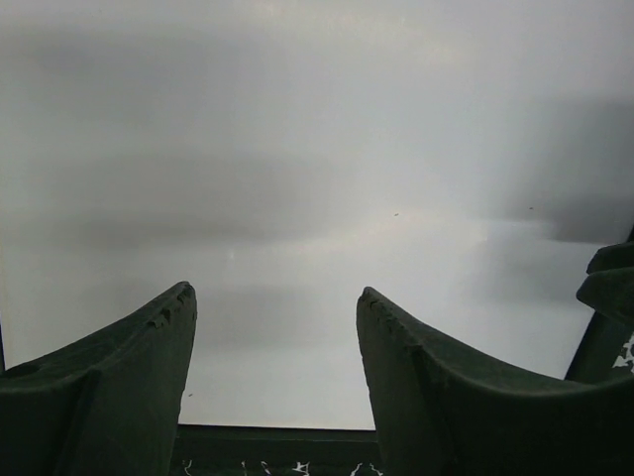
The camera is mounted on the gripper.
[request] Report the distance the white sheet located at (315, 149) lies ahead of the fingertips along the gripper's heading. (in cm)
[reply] 6.8 cm.
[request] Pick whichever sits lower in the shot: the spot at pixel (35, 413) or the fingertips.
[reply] The spot at pixel (35, 413).
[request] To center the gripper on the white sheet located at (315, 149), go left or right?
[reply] Right.
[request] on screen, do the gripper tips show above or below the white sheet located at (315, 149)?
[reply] Below.
